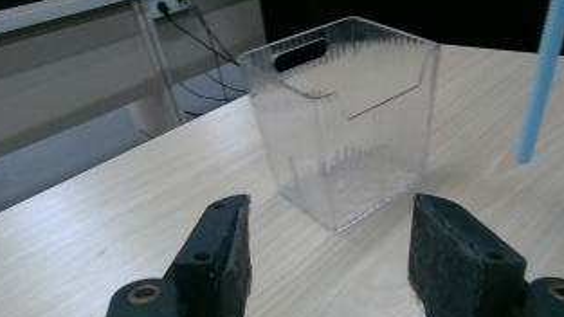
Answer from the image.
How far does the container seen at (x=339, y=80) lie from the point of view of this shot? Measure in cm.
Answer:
Around 32.5 centimeters.
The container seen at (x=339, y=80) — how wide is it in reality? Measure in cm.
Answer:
Around 12.4 centimeters.
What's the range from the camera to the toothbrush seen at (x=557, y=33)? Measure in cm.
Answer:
Around 18.4 centimeters.
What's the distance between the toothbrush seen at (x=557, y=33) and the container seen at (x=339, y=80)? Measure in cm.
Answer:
Around 16.7 centimeters.
